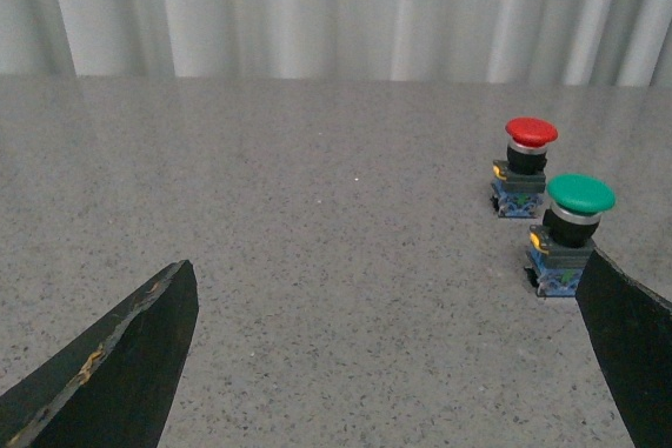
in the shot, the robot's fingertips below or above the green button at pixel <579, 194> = Below
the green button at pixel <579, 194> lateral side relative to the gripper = Right
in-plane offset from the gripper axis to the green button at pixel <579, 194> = Right: 135 millimetres / down: 81 millimetres
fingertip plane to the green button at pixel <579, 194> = 157 millimetres
